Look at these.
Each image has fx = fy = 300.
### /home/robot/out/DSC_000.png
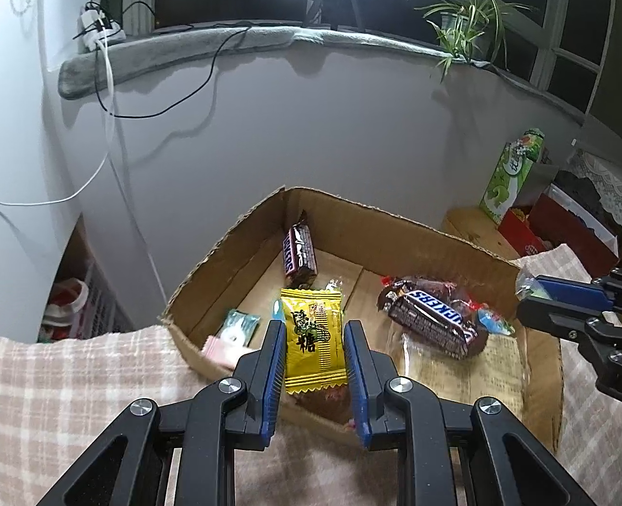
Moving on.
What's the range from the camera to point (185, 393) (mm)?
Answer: 180 mm
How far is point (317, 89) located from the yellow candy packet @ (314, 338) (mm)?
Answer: 503 mm
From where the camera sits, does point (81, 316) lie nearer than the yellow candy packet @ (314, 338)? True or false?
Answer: false
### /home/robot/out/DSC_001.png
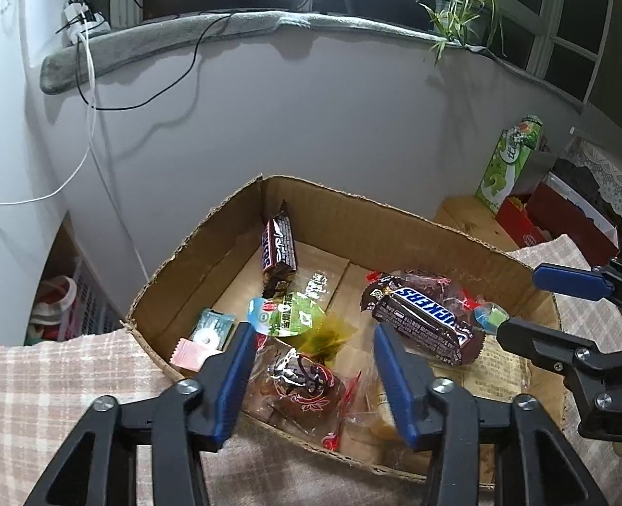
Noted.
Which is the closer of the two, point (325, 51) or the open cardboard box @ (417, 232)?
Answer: the open cardboard box @ (417, 232)
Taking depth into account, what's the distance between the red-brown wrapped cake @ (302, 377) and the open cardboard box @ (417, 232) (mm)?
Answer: 141 mm
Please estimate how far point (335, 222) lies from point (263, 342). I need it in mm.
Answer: 116 mm
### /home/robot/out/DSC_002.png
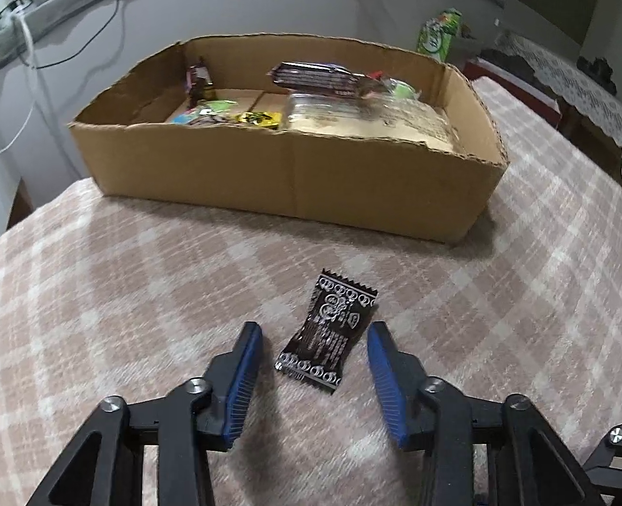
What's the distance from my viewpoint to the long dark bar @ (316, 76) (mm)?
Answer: 164 mm
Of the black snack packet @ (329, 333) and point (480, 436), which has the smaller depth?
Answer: point (480, 436)
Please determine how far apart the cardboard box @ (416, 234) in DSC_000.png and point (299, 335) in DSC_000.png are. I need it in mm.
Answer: 163 mm
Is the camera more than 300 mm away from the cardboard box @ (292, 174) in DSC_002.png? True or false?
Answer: false
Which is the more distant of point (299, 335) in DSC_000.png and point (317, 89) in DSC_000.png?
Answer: point (317, 89) in DSC_000.png
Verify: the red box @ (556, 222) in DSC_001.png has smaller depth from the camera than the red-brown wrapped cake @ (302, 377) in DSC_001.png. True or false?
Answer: false
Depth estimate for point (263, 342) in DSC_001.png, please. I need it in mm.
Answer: 177 mm
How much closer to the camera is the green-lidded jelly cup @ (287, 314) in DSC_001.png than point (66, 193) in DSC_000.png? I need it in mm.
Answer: 241 mm
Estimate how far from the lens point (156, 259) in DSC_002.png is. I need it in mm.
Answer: 150 mm
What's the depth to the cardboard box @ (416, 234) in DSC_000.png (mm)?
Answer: 242 mm
